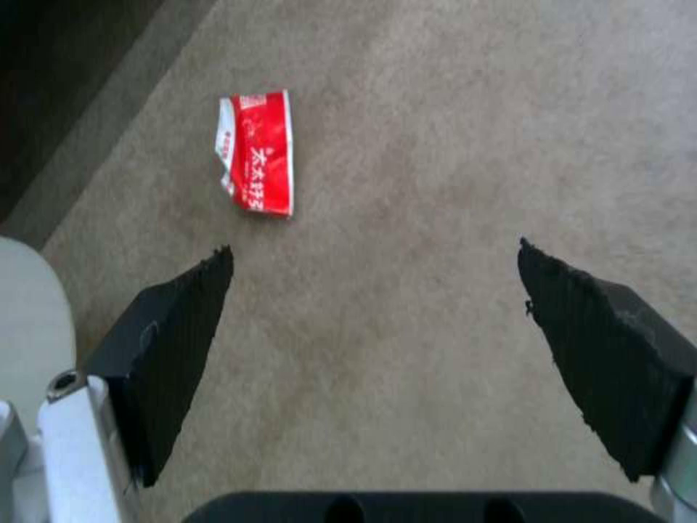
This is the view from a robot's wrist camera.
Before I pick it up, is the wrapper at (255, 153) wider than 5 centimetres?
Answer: yes
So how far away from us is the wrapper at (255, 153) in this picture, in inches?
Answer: 19.3 inches
